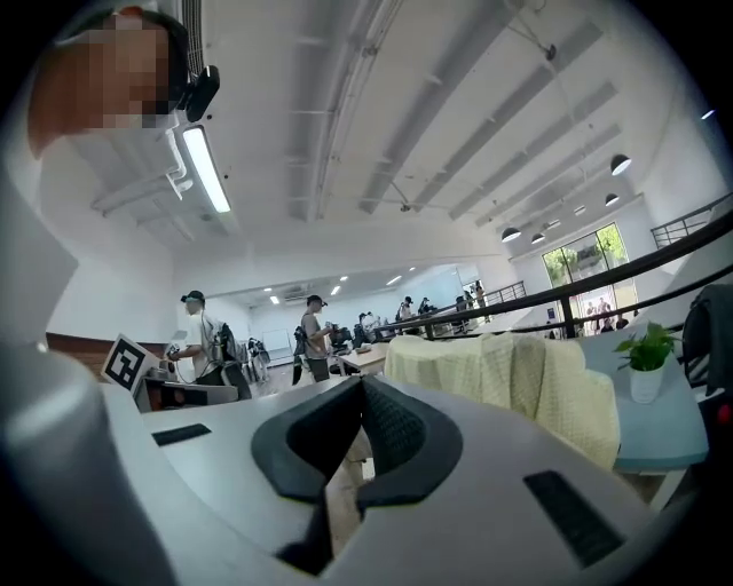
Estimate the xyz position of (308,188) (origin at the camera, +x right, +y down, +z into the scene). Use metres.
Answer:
(-0.933, -1.733, 2.635)

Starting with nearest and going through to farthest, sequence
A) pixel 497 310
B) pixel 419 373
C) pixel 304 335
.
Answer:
1. pixel 419 373
2. pixel 497 310
3. pixel 304 335

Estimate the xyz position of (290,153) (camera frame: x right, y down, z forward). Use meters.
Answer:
(-1.004, -1.871, 1.919)

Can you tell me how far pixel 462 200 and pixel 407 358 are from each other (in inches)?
222.25

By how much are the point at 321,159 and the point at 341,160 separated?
513mm

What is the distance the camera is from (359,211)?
383.1 centimetres

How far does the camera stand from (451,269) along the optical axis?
528.3cm

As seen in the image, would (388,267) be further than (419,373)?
Yes

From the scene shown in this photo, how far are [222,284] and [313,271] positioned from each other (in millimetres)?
1671

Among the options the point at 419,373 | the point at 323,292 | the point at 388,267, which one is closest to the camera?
the point at 419,373

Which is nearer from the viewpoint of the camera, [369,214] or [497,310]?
[497,310]

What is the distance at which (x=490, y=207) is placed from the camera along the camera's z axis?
14.587 ft

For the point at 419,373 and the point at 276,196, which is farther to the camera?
the point at 276,196

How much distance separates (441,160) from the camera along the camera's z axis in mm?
2881

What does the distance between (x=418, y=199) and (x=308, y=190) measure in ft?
8.946

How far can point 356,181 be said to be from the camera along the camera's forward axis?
9.624ft

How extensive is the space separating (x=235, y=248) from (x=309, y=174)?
191.7cm

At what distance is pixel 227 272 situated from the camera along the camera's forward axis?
264.5 cm

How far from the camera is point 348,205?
11.535 feet

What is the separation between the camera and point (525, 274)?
504.9cm

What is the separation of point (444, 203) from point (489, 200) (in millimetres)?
1445

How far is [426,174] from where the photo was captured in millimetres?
3212

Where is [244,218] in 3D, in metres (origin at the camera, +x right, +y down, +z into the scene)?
(-2.177, -1.322, 2.684)
